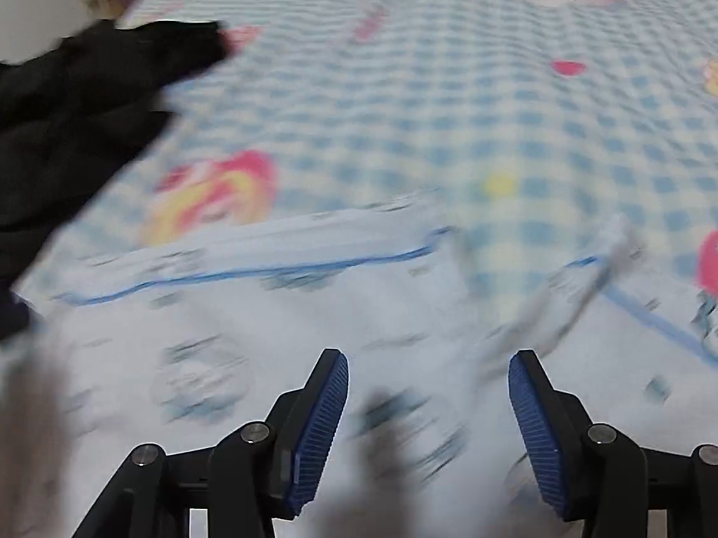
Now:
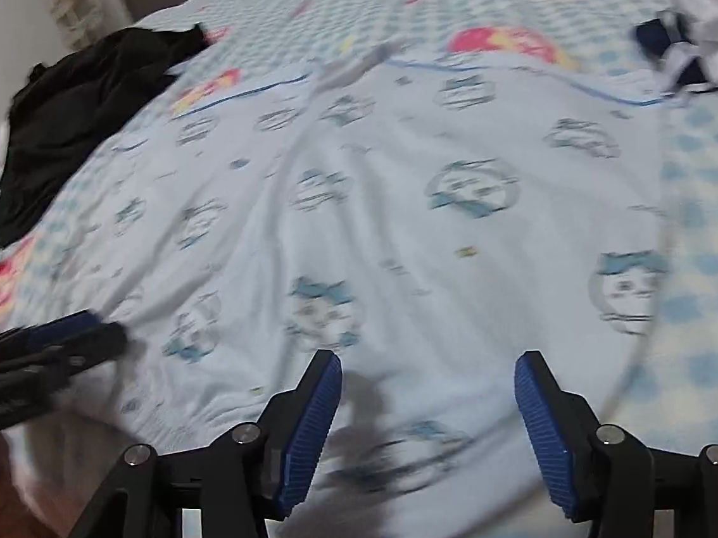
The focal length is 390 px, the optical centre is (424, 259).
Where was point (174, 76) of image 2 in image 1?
[167, 116]
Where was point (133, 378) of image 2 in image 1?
out of view
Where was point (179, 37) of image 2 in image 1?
[185, 39]
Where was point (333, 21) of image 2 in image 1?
[441, 77]
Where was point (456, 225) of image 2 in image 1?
out of view
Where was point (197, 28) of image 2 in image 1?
[214, 26]
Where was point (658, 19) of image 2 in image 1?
out of view
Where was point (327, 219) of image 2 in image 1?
out of view
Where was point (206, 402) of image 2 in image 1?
out of view
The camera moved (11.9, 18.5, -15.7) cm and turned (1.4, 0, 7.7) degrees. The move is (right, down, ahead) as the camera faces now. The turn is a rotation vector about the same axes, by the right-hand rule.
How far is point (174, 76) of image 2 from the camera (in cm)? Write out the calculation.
Match in image 1: (167, 116)
Lens distortion: too large to triangulate
Depth by eye ~ 44.9 cm
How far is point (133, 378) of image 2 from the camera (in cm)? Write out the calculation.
Match in image 1: out of view, so can't triangulate
Depth by eye ~ 15.6 cm
